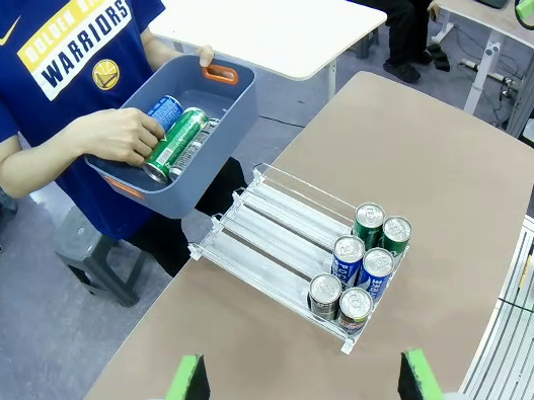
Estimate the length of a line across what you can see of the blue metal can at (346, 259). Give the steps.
True size ≈ 4.4 cm
Endpoints: (334, 257), (360, 263)
Apparent size = √((360 - 334)² + (263 - 257)²) = 27 px
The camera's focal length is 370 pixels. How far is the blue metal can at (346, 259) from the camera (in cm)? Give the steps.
Distance from the camera = focal length · true size / apparent size = 370 · 4.4 / 27 = 60.3 cm
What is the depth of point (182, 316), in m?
0.69
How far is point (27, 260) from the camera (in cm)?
173.1
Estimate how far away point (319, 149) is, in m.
0.87
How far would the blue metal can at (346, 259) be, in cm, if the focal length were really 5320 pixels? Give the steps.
Distance from the camera = focal length · true size / apparent size = 5320 · 4.4 / 27 = 867.0 cm
